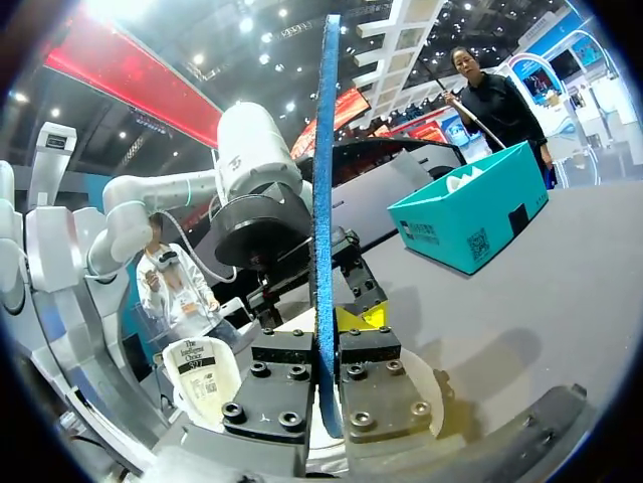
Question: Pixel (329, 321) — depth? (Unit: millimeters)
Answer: Approx. 86 mm.

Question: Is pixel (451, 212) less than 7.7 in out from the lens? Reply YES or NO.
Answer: NO.

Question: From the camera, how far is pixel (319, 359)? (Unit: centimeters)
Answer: Approx. 8.1 cm.

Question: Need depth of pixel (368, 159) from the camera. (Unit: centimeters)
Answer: Approx. 263.3 cm.

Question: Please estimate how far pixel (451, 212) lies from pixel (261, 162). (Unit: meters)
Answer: Approx. 0.277 m.

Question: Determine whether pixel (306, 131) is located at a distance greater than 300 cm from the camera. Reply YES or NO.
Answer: YES.

